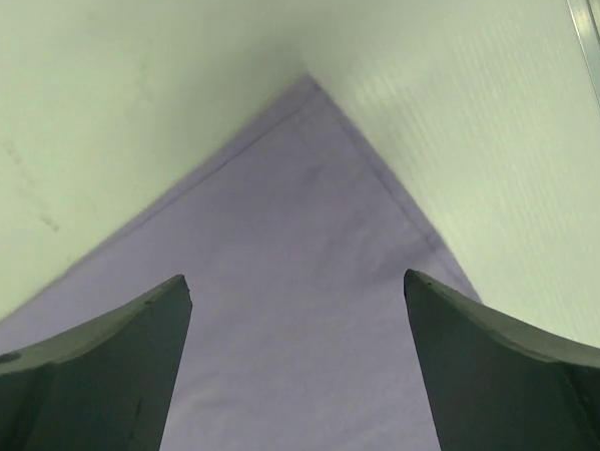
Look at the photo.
I'm checking: the spot at pixel (460, 438) further than 0.2 metres from the camera?
No
I'm checking: the metal rail at (595, 48) further than 0.3 metres from the camera?
No
I'm checking: the spot at pixel (454, 91) further than 0.1 metres from the camera?
Yes
I'm checking: the spot at pixel (255, 92) further than 0.08 metres from the camera?
Yes
I'm checking: the spot at pixel (473, 115) further than 0.3 metres from the camera?
No
